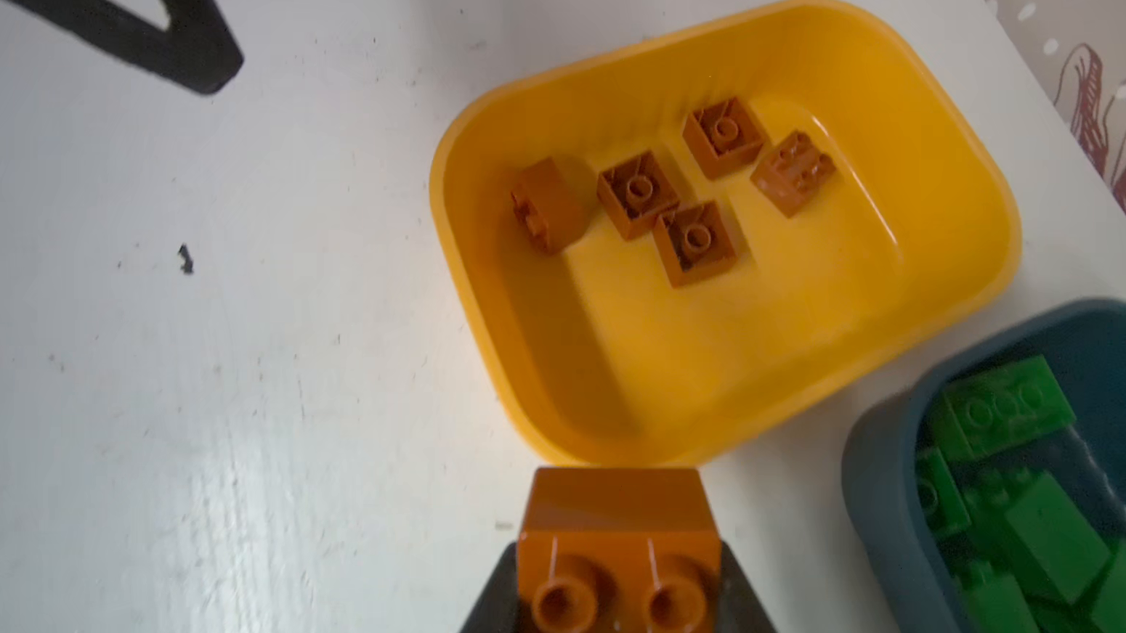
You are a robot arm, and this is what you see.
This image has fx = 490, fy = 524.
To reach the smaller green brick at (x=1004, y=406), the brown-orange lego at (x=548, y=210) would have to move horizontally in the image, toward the right.
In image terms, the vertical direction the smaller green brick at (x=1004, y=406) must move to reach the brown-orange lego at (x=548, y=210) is up.
